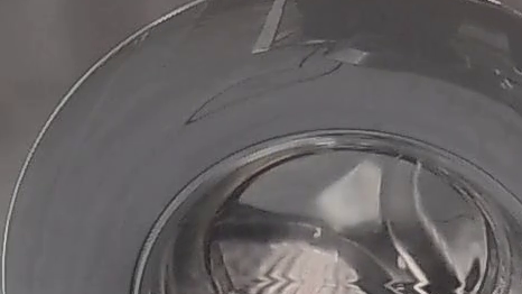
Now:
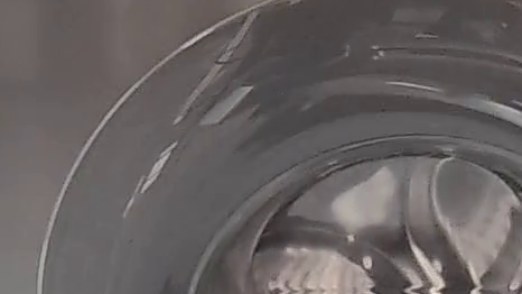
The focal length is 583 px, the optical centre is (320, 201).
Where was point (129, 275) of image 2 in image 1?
[83, 259]
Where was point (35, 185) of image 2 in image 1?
[6, 175]
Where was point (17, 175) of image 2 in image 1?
out of view
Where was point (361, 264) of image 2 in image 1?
[345, 260]
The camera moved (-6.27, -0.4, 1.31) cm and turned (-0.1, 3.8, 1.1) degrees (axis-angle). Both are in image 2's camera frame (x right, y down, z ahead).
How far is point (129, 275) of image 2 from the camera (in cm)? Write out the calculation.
Match in image 1: (83, 259)
Lens distortion: too large to triangulate
Depth by eye ≈ 33.6 cm
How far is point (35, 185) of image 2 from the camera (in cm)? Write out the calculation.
Match in image 1: (6, 175)
Lens distortion: too large to triangulate
Depth by eye ≈ 35.0 cm
